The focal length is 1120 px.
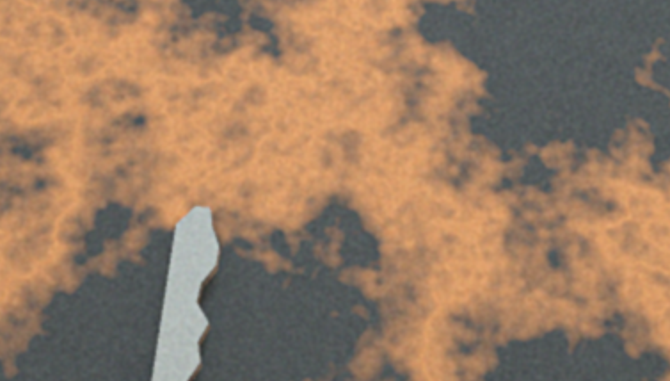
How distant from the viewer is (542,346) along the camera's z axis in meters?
0.16

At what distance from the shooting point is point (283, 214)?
170 mm

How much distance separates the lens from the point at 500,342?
0.16 metres

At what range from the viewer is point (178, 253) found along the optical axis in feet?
0.54

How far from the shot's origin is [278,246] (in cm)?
16.8

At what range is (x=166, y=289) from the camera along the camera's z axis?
6.52 inches
